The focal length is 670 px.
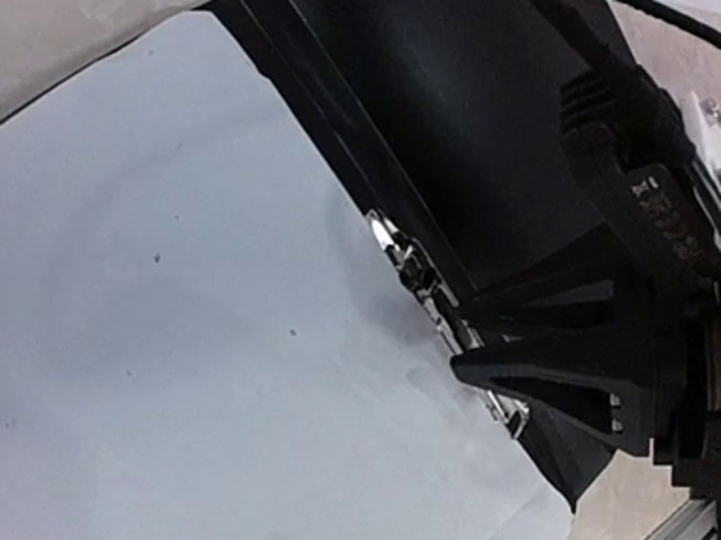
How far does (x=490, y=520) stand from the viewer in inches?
11.24

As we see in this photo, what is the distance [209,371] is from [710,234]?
162 millimetres

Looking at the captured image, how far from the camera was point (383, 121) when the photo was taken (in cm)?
28.8

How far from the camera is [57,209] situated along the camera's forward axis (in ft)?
0.65

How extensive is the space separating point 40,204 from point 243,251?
7.4 cm

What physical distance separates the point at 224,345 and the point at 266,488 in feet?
0.18

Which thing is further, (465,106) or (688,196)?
(465,106)

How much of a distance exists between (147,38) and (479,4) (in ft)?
0.62

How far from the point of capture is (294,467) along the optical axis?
0.23 meters

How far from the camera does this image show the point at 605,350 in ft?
0.64

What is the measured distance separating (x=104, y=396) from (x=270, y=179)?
99 mm

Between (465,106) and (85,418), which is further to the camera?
(465,106)

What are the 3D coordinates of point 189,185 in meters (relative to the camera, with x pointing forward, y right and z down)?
(0.226, -0.059, -0.030)

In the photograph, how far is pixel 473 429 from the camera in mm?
286

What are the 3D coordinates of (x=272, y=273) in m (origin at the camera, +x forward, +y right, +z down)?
(0.240, -0.032, 0.001)

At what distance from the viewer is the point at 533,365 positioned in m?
0.21

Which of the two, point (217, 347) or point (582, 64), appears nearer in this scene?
point (217, 347)

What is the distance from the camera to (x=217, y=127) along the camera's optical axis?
0.769 ft

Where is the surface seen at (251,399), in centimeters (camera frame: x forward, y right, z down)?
(22.8, -3.8, 4.6)

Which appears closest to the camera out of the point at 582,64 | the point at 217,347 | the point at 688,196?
the point at 688,196

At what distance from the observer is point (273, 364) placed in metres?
0.23

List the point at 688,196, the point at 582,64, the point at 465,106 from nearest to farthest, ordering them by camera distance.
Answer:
the point at 688,196, the point at 465,106, the point at 582,64

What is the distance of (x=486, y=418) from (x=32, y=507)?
7.64 inches
